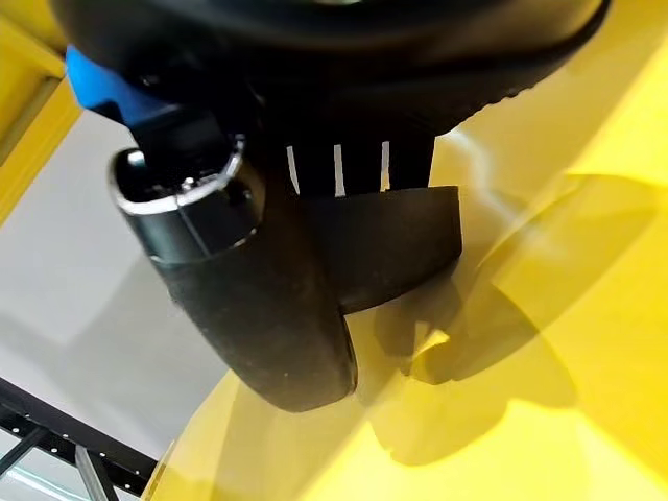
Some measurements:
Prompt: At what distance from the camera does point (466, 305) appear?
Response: 0.104 m.

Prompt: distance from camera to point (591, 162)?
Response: 0.099 m.

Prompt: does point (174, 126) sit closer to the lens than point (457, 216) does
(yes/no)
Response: Yes.

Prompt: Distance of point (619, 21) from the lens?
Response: 0.133 m.

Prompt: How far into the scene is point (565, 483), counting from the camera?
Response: 0.056 m.

